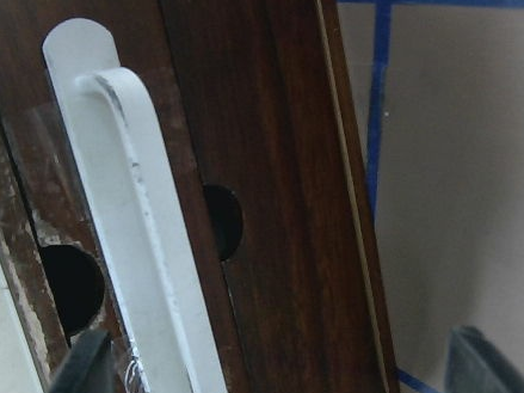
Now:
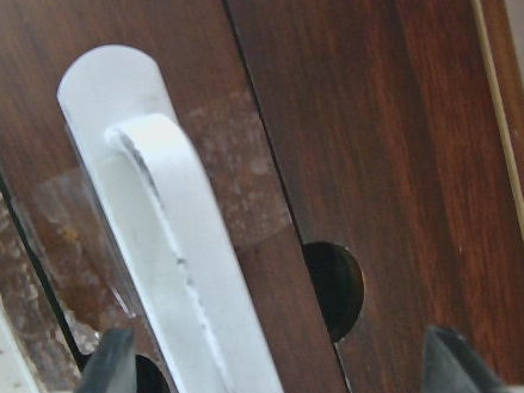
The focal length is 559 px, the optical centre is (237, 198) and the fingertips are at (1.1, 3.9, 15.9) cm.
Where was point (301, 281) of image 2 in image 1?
[201, 211]
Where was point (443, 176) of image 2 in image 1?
[299, 150]
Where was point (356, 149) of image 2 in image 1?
[242, 122]
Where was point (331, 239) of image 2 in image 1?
[223, 184]
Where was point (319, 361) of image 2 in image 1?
[211, 274]
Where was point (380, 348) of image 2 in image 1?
[253, 270]
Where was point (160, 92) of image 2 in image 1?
[114, 57]
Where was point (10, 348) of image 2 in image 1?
out of view
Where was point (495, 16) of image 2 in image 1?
[335, 43]
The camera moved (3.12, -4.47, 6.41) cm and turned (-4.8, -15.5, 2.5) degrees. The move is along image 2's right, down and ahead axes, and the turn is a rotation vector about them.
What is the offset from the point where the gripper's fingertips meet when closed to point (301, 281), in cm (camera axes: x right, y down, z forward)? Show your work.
Same point in image 1: (201, 211)
Lens distortion: small
With the camera's turn undone = (201, 211) rotated by (4.8, 15.5, -2.5) degrees = (354, 162)
Shift in y = 162 - 281 = -119 px
Pixels from centre = 162 - 198 = -36 px
Depth = (focal length * move down - pixels from centre * move ahead) / shift = (559 * (-4.47) - (-36) * 6.41) / (-119) = (-2498.73 - (-230.76)) / (-119) = -2267.97 / (-119) = 19.1 cm
Right of the camera = (x - centre x) * depth / focal length = (301 - 237) * 19.1 / 559 = 2.2 cm
Down from the camera = (y - centre y) * depth / focal length = (281 - 198) * 19.1 / 559 = 2.8 cm
Offset = (right, down, depth) - fingertips = (2.2, 2.8, 19.1) - (1.1, 3.9, 15.9) = (1.1, -1.1, 3.2) cm
If I closed now, would that point be between the fingertips? no
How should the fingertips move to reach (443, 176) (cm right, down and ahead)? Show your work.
Same point in image 1: (299, 150)
Lens distortion: small
With the camera's turn undone = (299, 150) rotated by (4.8, 15.5, -2.5) degrees = (459, 91)
Shift in y = 91 - 176 = -85 px
Pixels from centre = 91 - 198 = -107 px
Depth = (focal length * move down - pixels from centre * move ahead) / shift = (559 * (-4.47) - (-107) * 6.41) / (-85) = (-2498.73 - (-685.87)) / (-85) = -1812.86 / (-85) = 21.3 cm
Right of the camera = (x - centre x) * depth / focal length = (443 - 237) * 21.3 / 559 = 7.8 cm
Down from the camera = (y - centre y) * depth / focal length = (176 - 198) * 21.3 / 559 = -0.8 cm
Offset = (right, down, depth) - fingertips = (7.8, -0.8, 21.3) - (1.1, 3.9, 15.9) = (6.7, -4.7, 5.4) cm
If I closed now, would that point be between the fingertips? no
